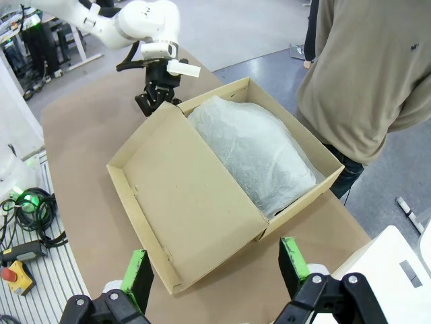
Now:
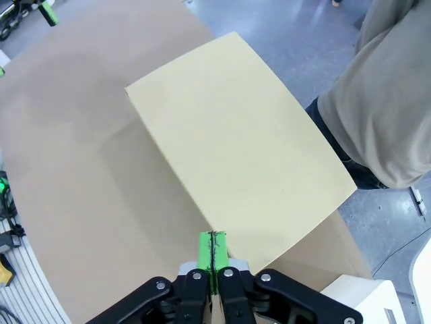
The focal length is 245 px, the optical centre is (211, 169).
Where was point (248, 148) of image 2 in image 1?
[278, 137]
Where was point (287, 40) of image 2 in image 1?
[293, 110]
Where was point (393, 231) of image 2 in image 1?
hidden
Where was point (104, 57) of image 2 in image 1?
hidden
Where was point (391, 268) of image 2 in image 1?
hidden
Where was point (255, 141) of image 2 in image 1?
[283, 133]
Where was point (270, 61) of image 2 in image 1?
hidden
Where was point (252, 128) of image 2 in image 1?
[281, 125]
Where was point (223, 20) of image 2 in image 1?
hidden
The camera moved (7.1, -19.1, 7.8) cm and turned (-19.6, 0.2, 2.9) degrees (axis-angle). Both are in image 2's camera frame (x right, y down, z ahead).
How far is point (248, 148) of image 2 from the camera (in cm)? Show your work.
In image 1: (278, 137)
Lens distortion: small
Corrected for the turn = (278, 137) rotated by (19.6, -0.2, -2.9) degrees = (281, 40)
Disparity in y = 40 − 148 = -108 px
Pixels from centre = 40 − 169 = -129 px
Depth = (focal length × move down − pixels from centre × move ahead) / disparity = (245 × (-19.1) − (-129) × 7.8) / (-108) = (-4679.5 − (-1006.2)) / (-108) = -3673.3 / (-108) = 34.0 cm
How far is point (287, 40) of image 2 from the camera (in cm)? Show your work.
In image 1: (293, 110)
Lens distortion: too large to triangulate
Estimated depth ≈ 140.0 cm
